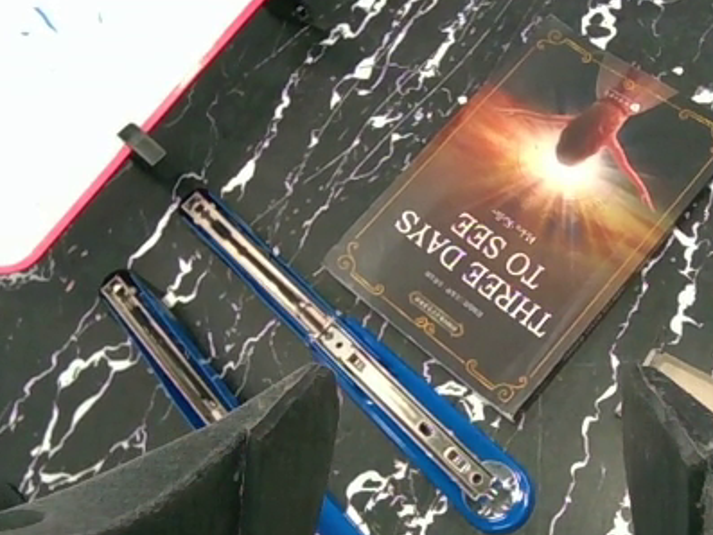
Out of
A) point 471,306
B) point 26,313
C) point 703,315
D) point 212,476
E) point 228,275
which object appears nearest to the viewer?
point 212,476

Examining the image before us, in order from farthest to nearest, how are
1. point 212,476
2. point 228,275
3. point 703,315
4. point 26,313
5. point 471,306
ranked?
point 26,313 → point 228,275 → point 471,306 → point 703,315 → point 212,476

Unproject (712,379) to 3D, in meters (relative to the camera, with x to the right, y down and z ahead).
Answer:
(0.174, 0.055, 0.357)

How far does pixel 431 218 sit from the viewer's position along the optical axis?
45.2 cm

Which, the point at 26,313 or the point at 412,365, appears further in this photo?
the point at 26,313

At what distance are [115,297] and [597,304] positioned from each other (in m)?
0.287

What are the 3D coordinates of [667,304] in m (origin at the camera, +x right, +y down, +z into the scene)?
(0.163, 0.019, 0.389)

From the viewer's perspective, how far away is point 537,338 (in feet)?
1.317

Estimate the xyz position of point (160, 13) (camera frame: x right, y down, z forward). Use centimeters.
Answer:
(-12.2, -16.3, 53.9)

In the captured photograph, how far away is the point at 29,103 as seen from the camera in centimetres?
53.1

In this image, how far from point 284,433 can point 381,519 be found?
0.303m

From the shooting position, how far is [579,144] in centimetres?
43.9

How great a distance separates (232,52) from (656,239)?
1.144ft

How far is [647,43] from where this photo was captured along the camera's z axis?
0.464m

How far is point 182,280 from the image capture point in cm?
52.5

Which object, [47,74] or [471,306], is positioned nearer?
[471,306]

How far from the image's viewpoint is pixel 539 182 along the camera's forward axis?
1.437 feet

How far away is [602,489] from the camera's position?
0.364 m

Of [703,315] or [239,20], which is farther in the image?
[239,20]

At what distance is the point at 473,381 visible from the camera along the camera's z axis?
0.405 m

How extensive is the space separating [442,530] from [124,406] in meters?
0.215

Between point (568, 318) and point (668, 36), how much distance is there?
20.0 cm

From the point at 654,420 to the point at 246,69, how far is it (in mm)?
521
